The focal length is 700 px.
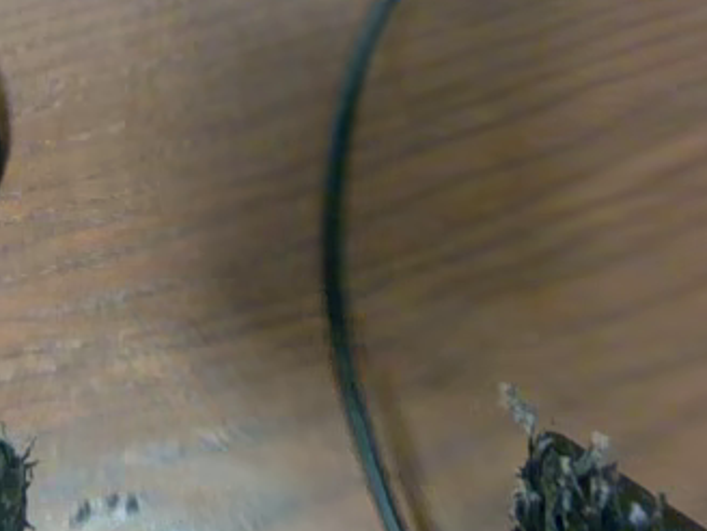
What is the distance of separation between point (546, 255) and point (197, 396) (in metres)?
0.089

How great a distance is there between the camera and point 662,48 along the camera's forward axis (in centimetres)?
18.1

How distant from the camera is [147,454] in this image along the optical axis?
0.162 m

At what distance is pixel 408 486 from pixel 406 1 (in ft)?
0.390

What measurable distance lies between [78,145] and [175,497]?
3.56 inches

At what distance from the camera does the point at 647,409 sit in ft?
0.556

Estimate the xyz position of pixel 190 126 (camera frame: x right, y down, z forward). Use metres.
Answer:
(-0.041, -0.035, 0.173)

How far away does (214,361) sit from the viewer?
166 millimetres

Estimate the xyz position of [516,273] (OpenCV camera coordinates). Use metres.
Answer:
(0.038, 0.002, 0.172)

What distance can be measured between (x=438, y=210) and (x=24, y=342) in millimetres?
107

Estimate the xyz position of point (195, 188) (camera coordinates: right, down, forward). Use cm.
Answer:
(-4.0, -1.9, 17.1)

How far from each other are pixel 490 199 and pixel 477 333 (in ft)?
0.106

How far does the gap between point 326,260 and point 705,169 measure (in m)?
0.092

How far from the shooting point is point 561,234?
174mm

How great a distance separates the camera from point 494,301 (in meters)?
0.171

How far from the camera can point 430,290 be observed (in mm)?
171

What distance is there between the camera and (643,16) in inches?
7.17

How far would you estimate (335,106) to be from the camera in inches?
6.90
